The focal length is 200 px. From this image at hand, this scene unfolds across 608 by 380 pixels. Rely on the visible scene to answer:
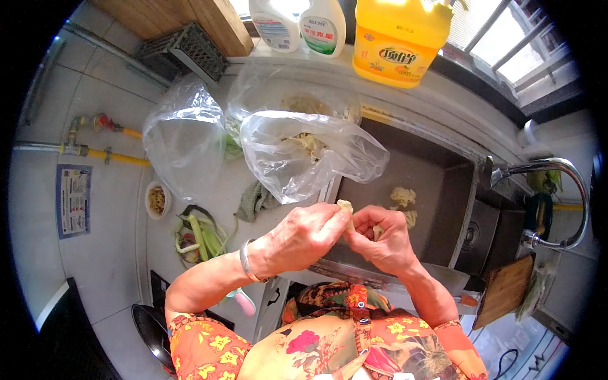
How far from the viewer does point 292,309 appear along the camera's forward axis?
390 millimetres

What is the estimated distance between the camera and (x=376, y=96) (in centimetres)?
40.4

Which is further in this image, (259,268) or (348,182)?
(348,182)

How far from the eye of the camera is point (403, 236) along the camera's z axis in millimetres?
222

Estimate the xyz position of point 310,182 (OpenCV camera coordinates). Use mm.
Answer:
(5, -26, 302)

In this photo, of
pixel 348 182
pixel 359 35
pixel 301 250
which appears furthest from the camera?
pixel 348 182

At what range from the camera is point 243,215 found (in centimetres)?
48.9

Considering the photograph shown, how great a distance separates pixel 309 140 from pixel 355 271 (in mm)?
325

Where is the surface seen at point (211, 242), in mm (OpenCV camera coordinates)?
(-271, 122, 496)

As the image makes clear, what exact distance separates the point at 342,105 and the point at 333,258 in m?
0.380

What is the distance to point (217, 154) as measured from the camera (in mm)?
429

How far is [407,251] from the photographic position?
22.1cm

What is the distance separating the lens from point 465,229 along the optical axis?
39.9 centimetres

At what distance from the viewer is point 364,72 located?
1.031ft

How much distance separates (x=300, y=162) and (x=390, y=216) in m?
0.189

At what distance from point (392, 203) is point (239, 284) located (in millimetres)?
508

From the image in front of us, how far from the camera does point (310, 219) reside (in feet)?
0.678

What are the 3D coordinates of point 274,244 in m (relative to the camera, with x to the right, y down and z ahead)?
(-0.039, 0.051, 0.221)

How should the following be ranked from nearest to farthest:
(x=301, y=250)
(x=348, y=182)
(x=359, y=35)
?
(x=301, y=250) → (x=359, y=35) → (x=348, y=182)

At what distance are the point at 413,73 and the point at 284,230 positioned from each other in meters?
0.345

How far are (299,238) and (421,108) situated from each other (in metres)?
0.438
